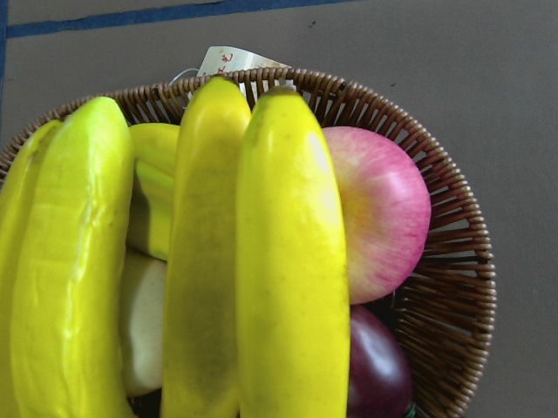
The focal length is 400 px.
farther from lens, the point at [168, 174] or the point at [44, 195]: the point at [168, 174]
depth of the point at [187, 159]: 0.163 m
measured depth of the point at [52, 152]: 0.172 m
